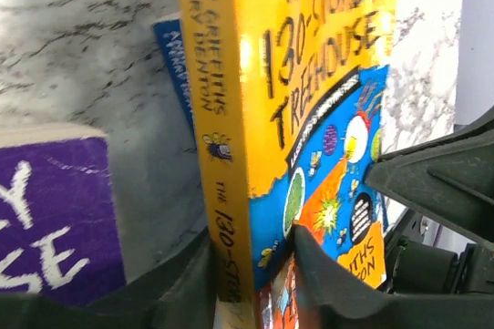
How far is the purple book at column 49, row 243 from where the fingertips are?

~7.5 centimetres

